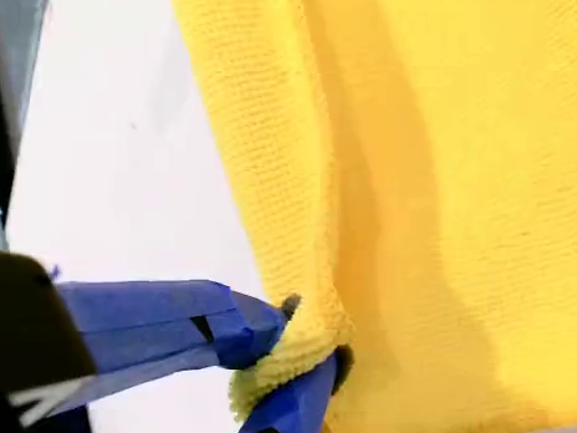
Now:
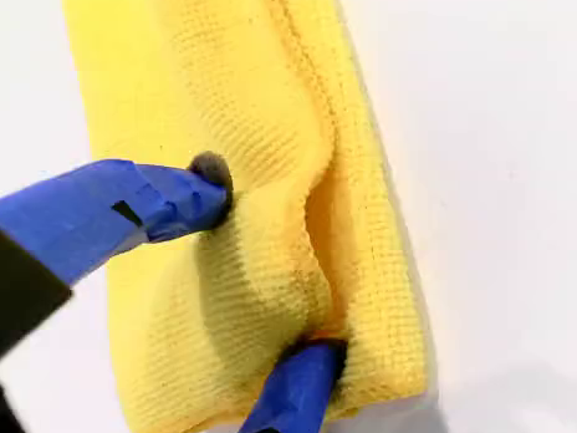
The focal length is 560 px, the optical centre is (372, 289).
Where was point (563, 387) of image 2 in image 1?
out of view
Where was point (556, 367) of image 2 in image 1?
out of view
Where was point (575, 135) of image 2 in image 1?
out of view
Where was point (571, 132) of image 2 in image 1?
out of view
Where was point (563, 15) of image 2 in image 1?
out of view
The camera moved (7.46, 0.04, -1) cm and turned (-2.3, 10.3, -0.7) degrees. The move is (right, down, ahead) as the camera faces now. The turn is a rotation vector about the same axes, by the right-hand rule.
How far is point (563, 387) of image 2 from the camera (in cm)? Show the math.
Match in image 1: out of view, so can't triangulate
Depth by eye ~ 12.4 cm
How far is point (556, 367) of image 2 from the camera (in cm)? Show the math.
Match in image 1: out of view, so can't triangulate
Depth by eye ~ 12.5 cm
